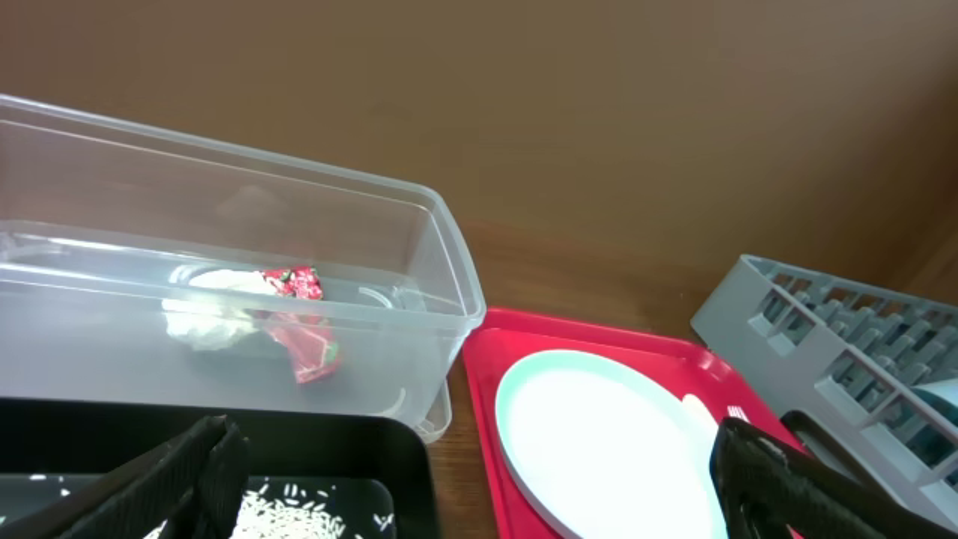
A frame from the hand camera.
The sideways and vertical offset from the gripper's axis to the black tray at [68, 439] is 187 mm to the left and 93 mm down.
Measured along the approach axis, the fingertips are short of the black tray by 92 mm.
